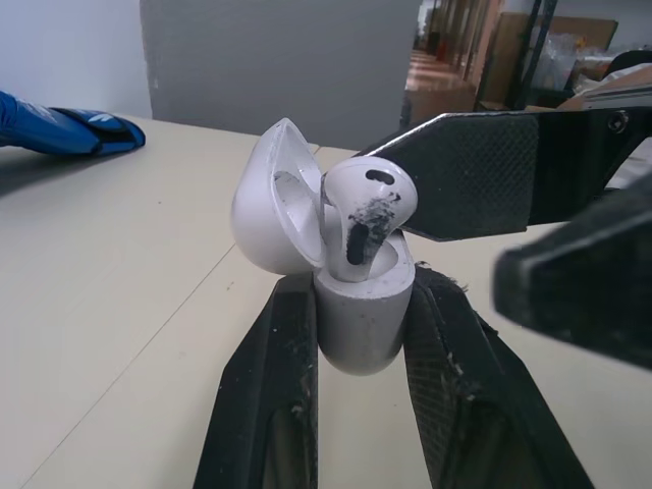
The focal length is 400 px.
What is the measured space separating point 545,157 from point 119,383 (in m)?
0.231

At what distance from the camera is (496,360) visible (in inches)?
2.50

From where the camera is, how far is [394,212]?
0.239 ft

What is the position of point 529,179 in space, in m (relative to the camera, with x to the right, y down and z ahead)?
(0.048, -0.015, 0.095)

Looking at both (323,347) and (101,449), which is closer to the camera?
(323,347)

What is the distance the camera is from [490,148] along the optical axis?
8.9cm

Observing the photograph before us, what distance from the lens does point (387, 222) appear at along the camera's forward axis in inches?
2.90

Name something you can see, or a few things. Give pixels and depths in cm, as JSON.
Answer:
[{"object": "hinged lid", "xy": [268, 200], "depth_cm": 7.0}, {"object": "glossy white plastic earbud", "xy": [367, 204], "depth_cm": 6.9}, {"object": "small white rounded earbud case", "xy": [361, 340], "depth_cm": 7.9}]

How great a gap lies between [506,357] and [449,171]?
4.2 centimetres

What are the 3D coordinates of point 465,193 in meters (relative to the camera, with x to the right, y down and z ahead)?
(0.032, -0.012, 0.092)

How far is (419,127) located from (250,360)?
0.055 meters

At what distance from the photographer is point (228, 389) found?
61 millimetres

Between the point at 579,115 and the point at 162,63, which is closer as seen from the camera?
the point at 579,115

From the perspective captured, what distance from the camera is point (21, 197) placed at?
402 mm

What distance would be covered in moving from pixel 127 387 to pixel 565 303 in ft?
0.746

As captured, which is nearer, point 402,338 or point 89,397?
point 402,338

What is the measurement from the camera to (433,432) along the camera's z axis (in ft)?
0.226

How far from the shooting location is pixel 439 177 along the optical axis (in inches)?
3.48
